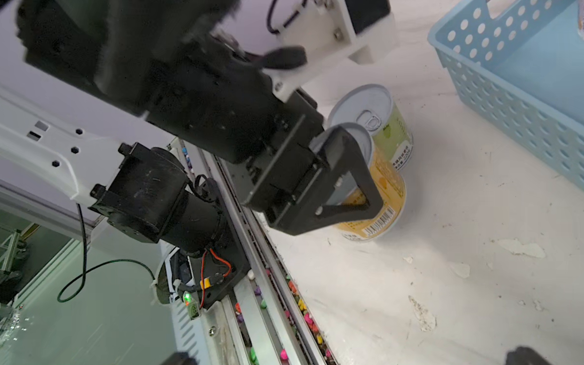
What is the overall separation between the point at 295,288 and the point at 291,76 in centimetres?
21.4

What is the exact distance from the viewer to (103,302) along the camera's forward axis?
1.834 feet

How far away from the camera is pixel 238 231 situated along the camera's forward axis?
44.4cm

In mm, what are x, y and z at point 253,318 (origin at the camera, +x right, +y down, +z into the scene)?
(-37, 135, 364)

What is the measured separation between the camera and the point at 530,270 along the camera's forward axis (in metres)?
0.22

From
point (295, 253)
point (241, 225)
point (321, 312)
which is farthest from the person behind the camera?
point (241, 225)

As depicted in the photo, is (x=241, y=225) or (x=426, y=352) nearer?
(x=426, y=352)

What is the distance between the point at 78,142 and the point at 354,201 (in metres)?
0.28

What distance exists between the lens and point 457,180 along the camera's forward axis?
287 millimetres

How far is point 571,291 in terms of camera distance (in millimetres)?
195

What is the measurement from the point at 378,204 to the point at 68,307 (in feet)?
1.98

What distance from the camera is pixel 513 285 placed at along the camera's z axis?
21.8 centimetres

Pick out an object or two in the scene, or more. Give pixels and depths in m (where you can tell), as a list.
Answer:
- green-labelled can (371, 107): 0.319 m
- bead-filled rail (291, 351): 0.313 m
- orange-labelled can (383, 192)

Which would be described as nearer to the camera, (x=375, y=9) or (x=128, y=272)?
(x=375, y=9)

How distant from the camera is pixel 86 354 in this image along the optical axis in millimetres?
515

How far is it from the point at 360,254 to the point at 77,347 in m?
0.46

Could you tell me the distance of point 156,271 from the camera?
51.8 centimetres

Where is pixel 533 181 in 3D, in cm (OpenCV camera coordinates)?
(20.1, -0.1, 24.2)
